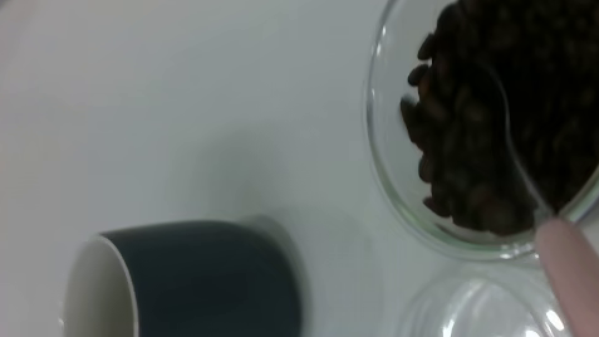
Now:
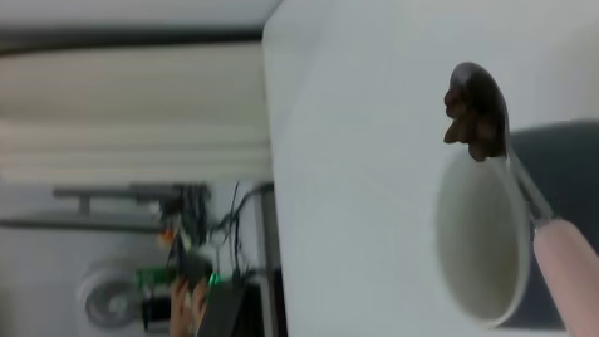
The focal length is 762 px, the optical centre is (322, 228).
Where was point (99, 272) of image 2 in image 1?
out of view
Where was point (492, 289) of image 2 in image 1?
out of view
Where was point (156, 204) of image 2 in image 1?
out of view
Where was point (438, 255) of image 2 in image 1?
out of view
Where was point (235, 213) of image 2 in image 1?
out of view
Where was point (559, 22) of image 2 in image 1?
[194, 134]
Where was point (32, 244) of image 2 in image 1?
out of view
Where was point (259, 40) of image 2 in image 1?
out of view
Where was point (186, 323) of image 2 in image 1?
out of view
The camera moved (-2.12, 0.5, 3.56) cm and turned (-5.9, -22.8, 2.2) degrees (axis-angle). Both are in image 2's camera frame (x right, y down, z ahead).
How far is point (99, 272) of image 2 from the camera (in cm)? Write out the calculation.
Same point in image 1: out of view, so can't triangulate
Estimated depth ≈ 281.7 cm
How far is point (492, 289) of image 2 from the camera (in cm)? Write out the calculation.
Same point in image 1: out of view, so can't triangulate
Estimated depth ≈ 33.1 cm
